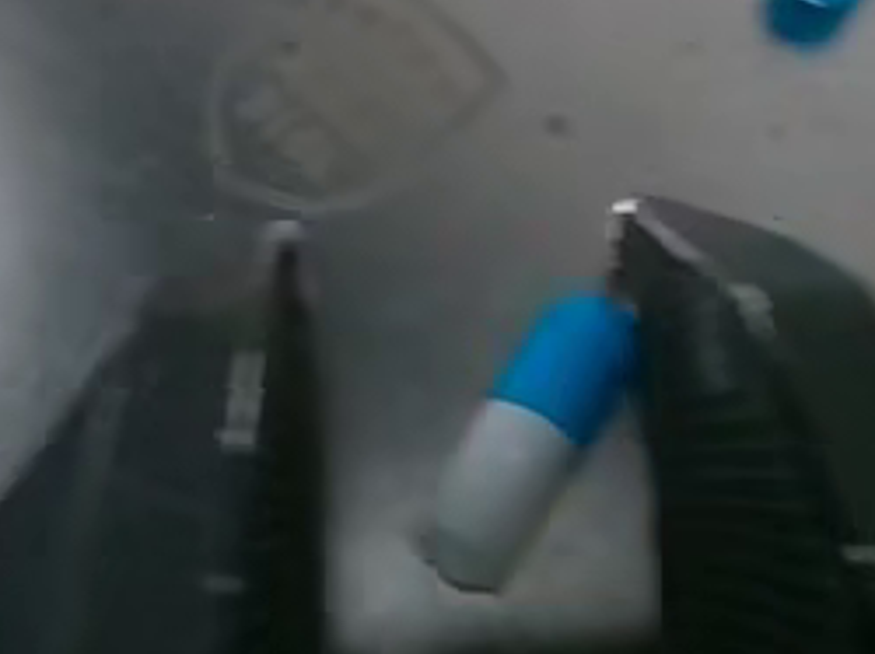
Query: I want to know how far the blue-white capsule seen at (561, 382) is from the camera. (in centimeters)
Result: Roughly 9.7cm from the viewpoint.
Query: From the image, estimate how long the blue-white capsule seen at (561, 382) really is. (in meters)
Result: Maybe 0.023m.
